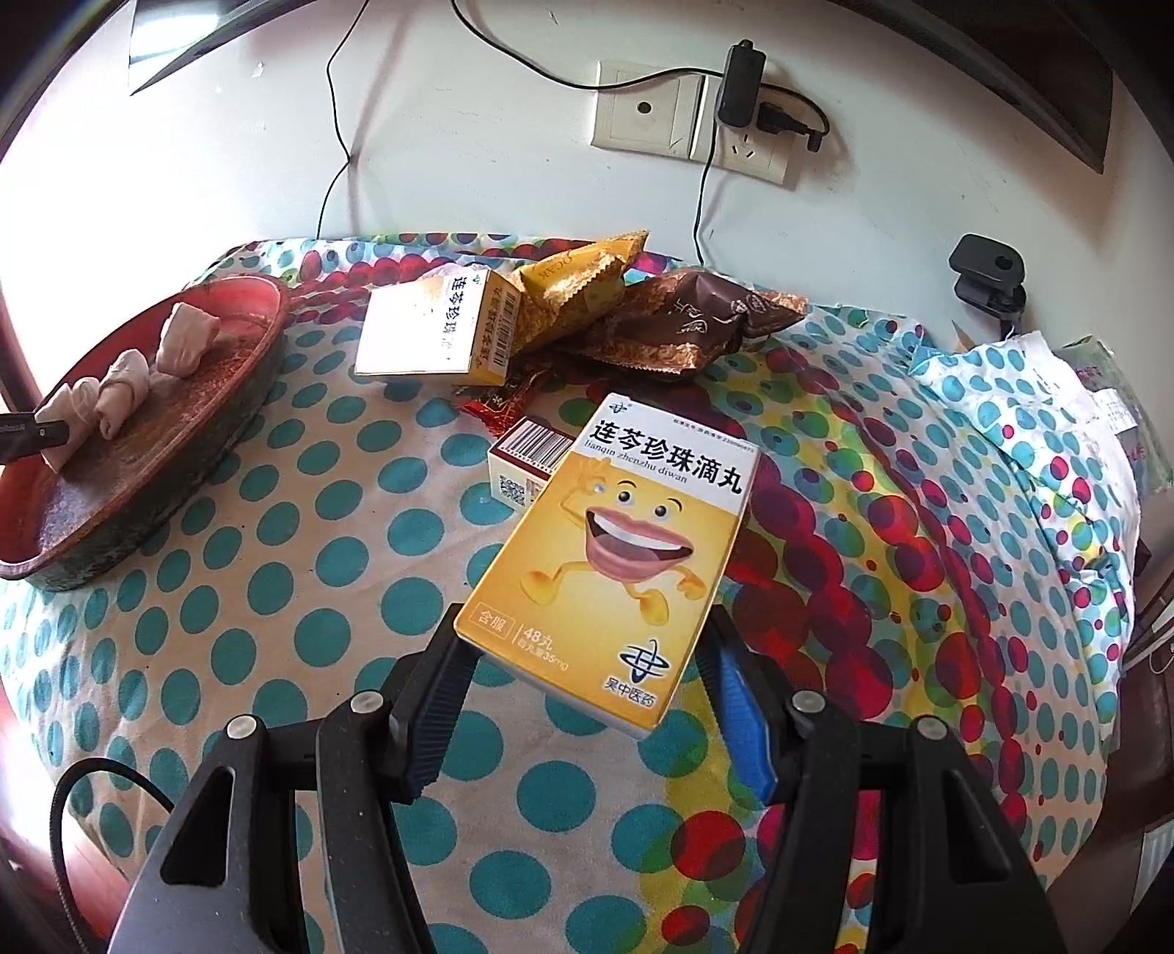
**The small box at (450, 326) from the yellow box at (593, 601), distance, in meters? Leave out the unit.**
0.152

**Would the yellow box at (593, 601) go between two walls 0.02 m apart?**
No

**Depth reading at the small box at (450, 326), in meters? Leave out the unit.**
0.191

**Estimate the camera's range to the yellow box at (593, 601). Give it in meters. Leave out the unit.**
0.100

